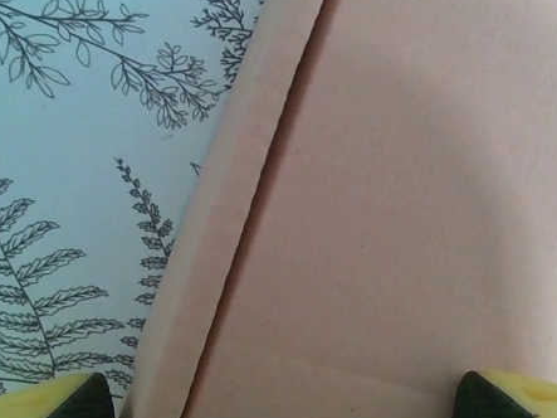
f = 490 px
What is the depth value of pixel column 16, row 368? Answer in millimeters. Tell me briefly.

The camera is 101 mm from pixel column 16, row 368.

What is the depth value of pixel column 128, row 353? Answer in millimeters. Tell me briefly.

The camera is 108 mm from pixel column 128, row 353.

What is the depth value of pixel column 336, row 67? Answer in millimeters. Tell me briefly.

The camera is 78 mm from pixel column 336, row 67.

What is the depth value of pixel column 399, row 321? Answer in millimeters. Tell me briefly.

The camera is 85 mm from pixel column 399, row 321.

